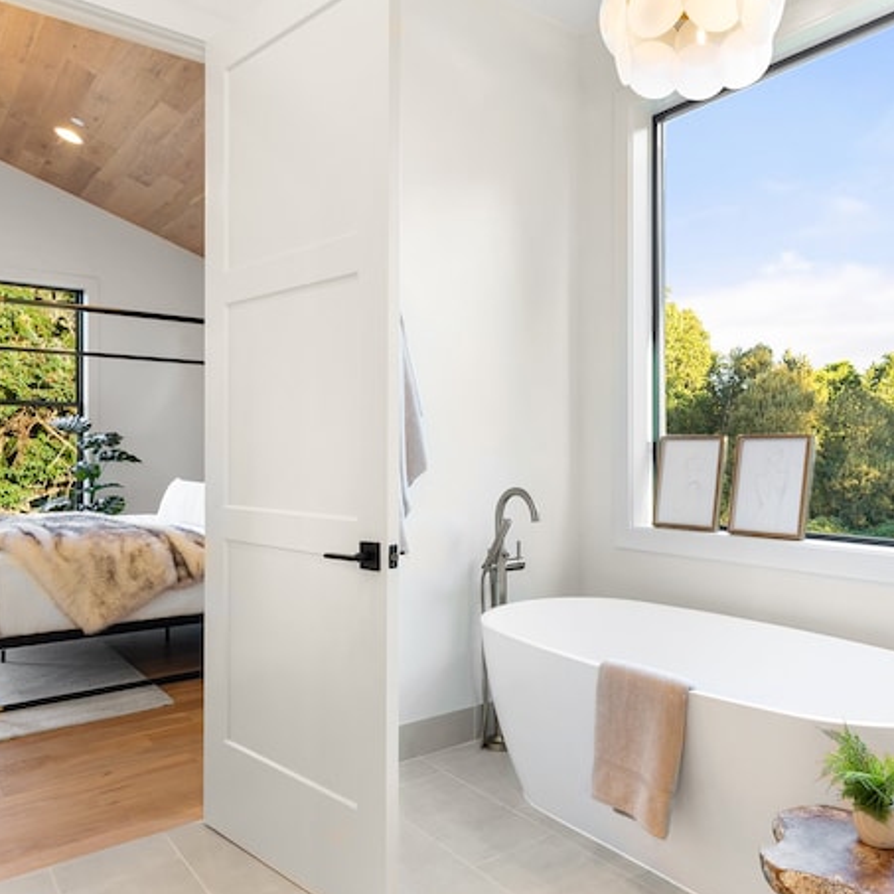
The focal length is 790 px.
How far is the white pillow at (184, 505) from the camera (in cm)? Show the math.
Endpoints: (181, 478), (181, 526)
Physical size: about 29.6 cm
Apparent size = 526 - 478 = 48 px
Distance from the camera = focal length * physical size / apparent size = 790 * 29.6 / 48 = 487.2 cm
